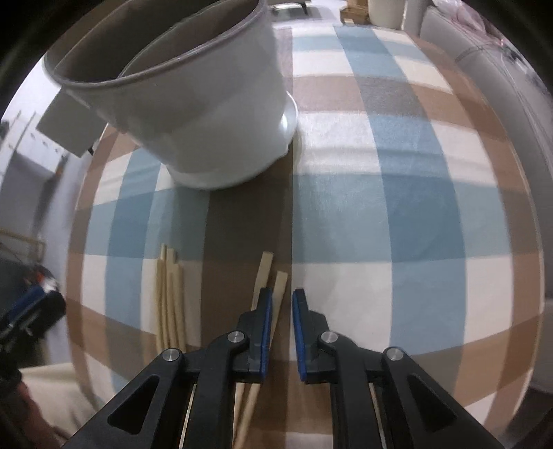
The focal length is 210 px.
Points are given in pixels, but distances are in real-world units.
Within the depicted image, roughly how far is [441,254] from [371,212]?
6.4 cm

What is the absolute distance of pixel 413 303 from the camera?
121 mm

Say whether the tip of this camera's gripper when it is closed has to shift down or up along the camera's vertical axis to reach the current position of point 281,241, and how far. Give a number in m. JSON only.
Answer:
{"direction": "up", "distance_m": 0.036}

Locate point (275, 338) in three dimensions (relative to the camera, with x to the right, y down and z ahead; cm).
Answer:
(-0.4, 6.2, 12.4)

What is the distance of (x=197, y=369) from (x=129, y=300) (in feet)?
0.490

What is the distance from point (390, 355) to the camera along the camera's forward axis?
2.39 inches

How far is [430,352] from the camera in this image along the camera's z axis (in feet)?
0.359

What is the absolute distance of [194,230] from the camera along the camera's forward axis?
0.160 m

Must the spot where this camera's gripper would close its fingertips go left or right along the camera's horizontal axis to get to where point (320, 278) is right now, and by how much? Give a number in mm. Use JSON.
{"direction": "right", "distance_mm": 24}

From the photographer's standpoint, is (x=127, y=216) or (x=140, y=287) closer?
(x=140, y=287)

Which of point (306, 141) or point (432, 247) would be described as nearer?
point (432, 247)

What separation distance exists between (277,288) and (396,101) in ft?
0.686

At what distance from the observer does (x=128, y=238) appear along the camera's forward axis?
0.172m

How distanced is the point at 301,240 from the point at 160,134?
11.2cm

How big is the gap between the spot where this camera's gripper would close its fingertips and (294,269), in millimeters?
22

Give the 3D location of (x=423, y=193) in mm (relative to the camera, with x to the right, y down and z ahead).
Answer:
(109, -36, 136)

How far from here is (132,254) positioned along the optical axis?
0.549 feet

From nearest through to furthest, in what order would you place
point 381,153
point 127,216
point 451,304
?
point 451,304 < point 381,153 < point 127,216

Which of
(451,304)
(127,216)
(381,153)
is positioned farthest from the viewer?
(127,216)

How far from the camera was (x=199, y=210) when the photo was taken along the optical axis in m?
0.163

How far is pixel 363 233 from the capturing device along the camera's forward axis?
0.452ft

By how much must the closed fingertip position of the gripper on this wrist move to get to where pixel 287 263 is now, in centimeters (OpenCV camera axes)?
(0.2, -2.1, 1.3)

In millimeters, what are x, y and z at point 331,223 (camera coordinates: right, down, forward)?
(34, -11, 143)

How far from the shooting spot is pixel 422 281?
12.3 cm

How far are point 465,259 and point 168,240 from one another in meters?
0.242

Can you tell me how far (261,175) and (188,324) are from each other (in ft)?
0.417
